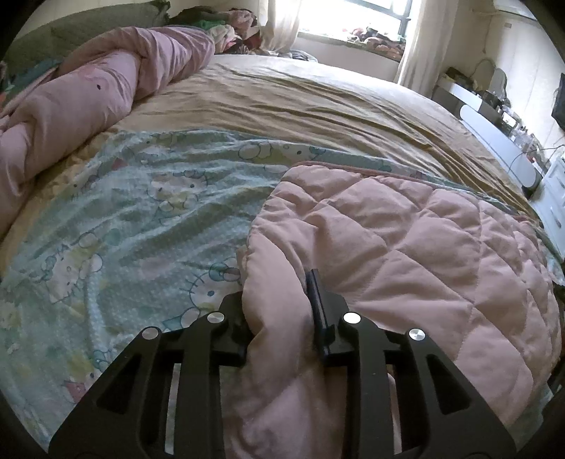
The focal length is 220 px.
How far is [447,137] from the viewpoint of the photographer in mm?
574

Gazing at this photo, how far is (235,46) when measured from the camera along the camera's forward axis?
4.099 ft

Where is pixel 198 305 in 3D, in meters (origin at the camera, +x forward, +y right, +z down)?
(0.184, -0.078, 0.075)

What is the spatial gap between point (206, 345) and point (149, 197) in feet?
0.89

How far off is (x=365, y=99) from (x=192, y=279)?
74.6cm

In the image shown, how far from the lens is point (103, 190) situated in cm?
26.1

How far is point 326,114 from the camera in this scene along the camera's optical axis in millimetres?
484

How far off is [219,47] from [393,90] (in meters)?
1.23

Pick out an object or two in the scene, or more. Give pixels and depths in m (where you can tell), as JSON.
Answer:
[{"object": "teal cartoon-print cover", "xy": [141, 212], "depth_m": 0.246}, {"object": "tan bedsheet", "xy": [300, 99], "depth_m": 0.541}, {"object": "pink quilted blanket", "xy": [388, 247]}, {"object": "rolled pink duvet", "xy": [88, 106]}]

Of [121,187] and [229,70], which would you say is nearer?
[121,187]

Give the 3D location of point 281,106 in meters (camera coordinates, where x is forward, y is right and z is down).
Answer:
(0.484, 0.000, -0.294)

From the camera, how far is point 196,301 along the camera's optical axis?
186 millimetres

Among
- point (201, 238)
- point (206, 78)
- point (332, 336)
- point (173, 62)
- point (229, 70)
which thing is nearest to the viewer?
point (332, 336)

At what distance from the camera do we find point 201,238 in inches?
9.11

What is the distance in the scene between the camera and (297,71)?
32.99 inches

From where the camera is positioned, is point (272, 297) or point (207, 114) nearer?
point (272, 297)

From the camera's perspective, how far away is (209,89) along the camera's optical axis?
569 millimetres

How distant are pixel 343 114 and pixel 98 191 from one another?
0.57 meters
